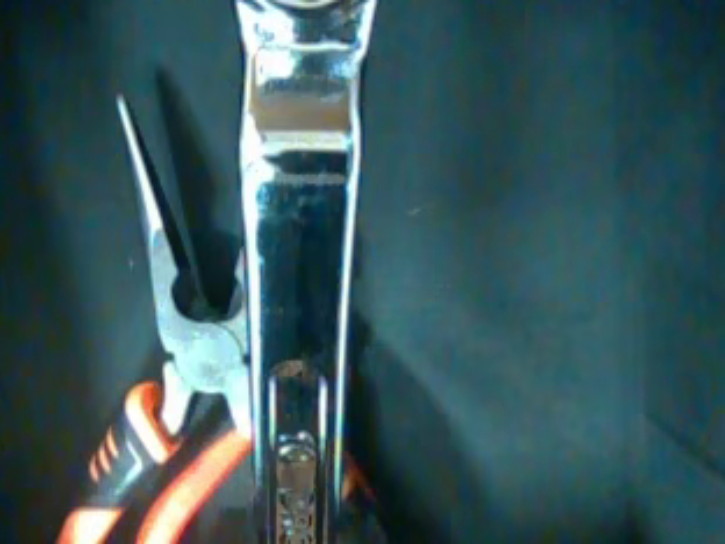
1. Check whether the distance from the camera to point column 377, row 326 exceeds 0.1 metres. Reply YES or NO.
YES
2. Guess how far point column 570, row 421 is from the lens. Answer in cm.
20.5 centimetres or so.
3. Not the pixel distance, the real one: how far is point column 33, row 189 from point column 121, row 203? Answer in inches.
About 0.8 inches apart.
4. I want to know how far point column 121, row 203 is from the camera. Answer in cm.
17.9 centimetres or so.
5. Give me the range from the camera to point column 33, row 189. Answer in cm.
Close to 17.6 centimetres.
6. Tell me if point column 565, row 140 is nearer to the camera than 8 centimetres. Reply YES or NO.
NO
